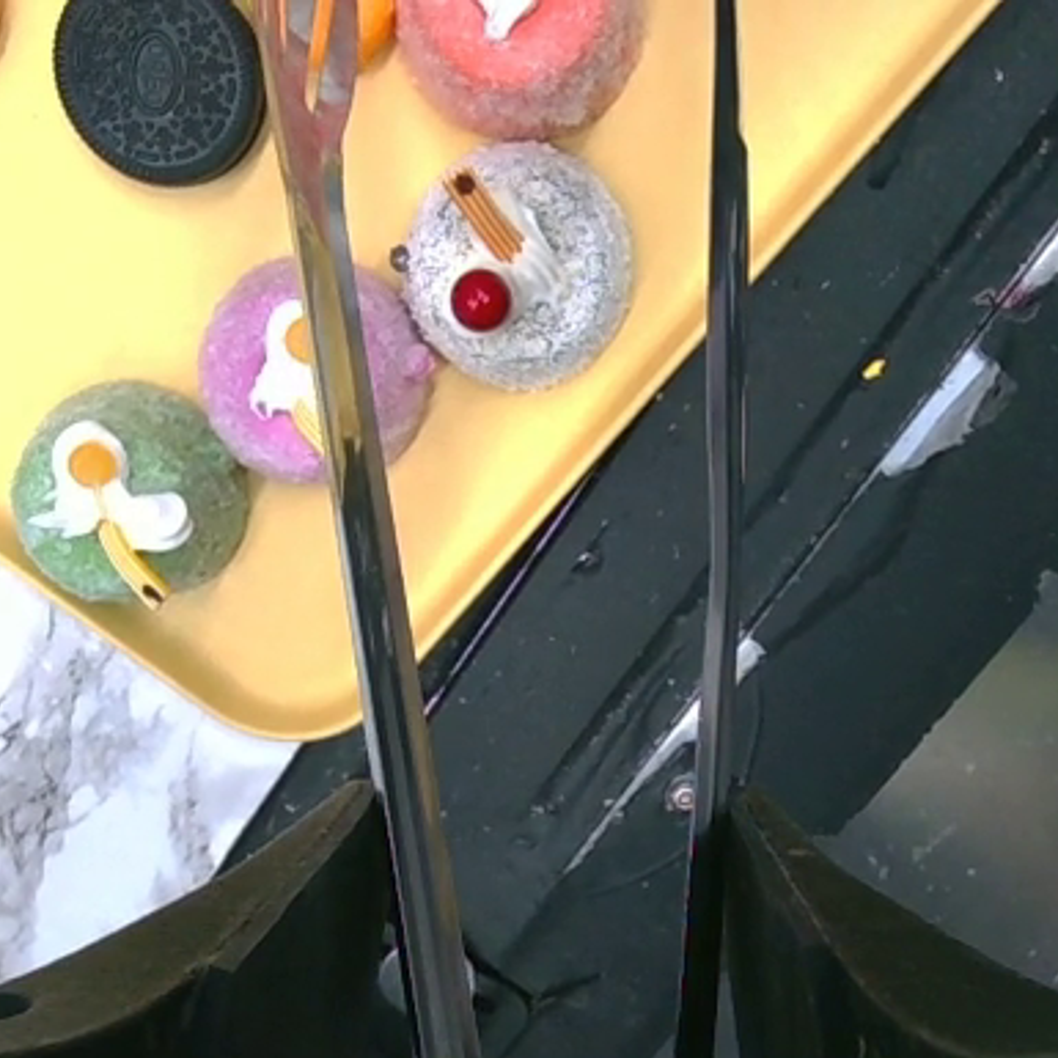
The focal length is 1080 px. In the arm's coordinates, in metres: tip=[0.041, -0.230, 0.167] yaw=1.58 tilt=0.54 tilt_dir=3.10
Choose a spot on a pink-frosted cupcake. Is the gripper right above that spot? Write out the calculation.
Pink-frosted cupcake: pixel (526, 42)
Going straight down, the gripper lands at: (559, 553)
Offset right in the image ≈ -0.005 m
Offset up in the image ≈ 0.119 m
Image right, in the arm's axes = (cos(yaw), sin(yaw)) = (cos(1.58), sin(1.58)) = (-0.009, 1.000)
Image up, in the arm's axes = (-sin(yaw), cos(yaw)) = (-1.000, -0.009)
Move = offset right · image right + offset up · image up = -0.005 · (-0.009, 1.000) + 0.119 · (-1.000, -0.009) = (-0.119, -0.006) m
Target = tip + move = (0.041, -0.230) + (-0.119, -0.006) = (-0.078, -0.236) m
Distance to move = √((-0.119)² + (-0.006)²) = 0.119 m
Lined up (within 0.02 m)? 0.119 ≥ 0.02, so no
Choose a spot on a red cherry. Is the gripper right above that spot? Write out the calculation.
Red cherry: pixel (479, 300)
Going straight down, the gripper lands at: (559, 553)
Offset right in the image ≈ -0.016 m
Offset up in the image ≈ 0.067 m
Image right, in the arm's axes = (cos(yaw), sin(yaw)) = (cos(1.58), sin(1.58)) = (-0.009, 1.000)
Image up, in the arm's axes = (-sin(yaw), cos(yaw)) = (-1.000, -0.009)
Move = offset right · image right + offset up · image up = -0.016 · (-0.009, 1.000) + 0.067 · (-1.000, -0.009) = (-0.067, -0.017) m
Target = tip + move = (0.041, -0.230) + (-0.067, -0.017) = (-0.026, -0.247) m
Distance to move = √((-0.067)² + (-0.017)²) = 0.069 m
Lined up (within 0.02 m)? 0.069 ≥ 0.02, so no
